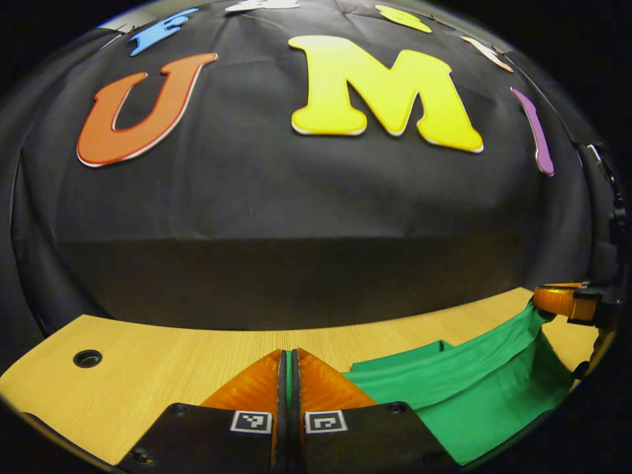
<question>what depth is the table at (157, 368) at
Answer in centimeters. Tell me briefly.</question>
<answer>From the viewpoint of this photo, the table at (157, 368) is 15.6 cm away.</answer>
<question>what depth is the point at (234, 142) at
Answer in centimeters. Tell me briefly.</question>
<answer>From the viewpoint of this photo, the point at (234, 142) is 22.4 cm away.</answer>
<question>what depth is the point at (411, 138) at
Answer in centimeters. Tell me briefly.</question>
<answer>From the viewpoint of this photo, the point at (411, 138) is 27.5 cm away.</answer>
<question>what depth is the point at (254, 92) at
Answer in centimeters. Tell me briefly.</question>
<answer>From the viewpoint of this photo, the point at (254, 92) is 22.0 cm away.</answer>
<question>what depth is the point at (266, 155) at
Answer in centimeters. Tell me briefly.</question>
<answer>From the viewpoint of this photo, the point at (266, 155) is 23.6 cm away.</answer>
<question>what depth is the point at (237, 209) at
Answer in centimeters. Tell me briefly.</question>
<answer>From the viewpoint of this photo, the point at (237, 209) is 23.5 cm away.</answer>
